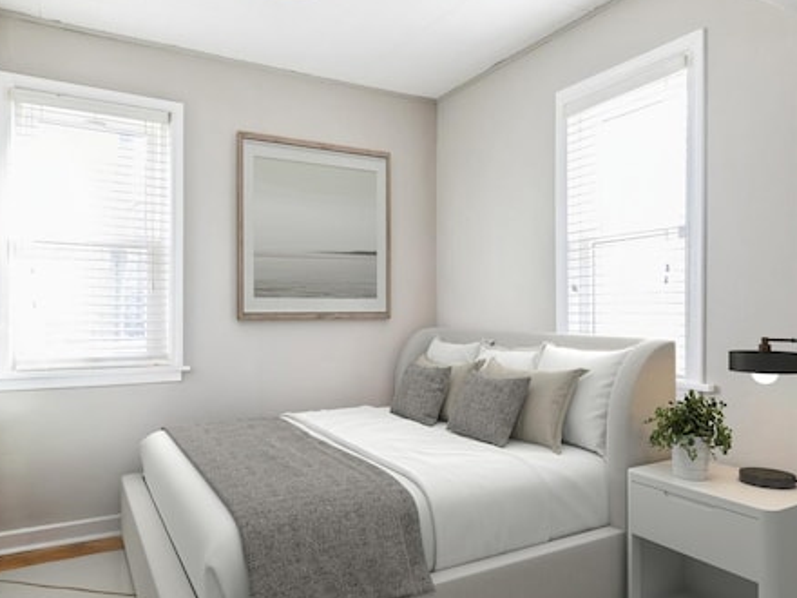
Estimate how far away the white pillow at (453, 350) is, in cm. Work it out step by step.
Opposite edges: (426, 350), (478, 356)
Real size ≈ 32.2 cm
Apparent size = √((478 - 426)² + (356 - 350)²) = 52 px
Focal length ≈ 610 px
Distance from the camera = focal length · real size / apparent size = 610 · 32.2 / 52 = 377.7 cm
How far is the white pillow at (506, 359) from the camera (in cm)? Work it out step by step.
Opposite edges: (479, 358), (539, 357)
Real size ≈ 31.4 cm
Apparent size = √((539 - 479)² + (358 - 357)²) = 60 px
Distance from the camera = focal length · real size / apparent size = 610 · 31.4 / 60 = 319.2 cm
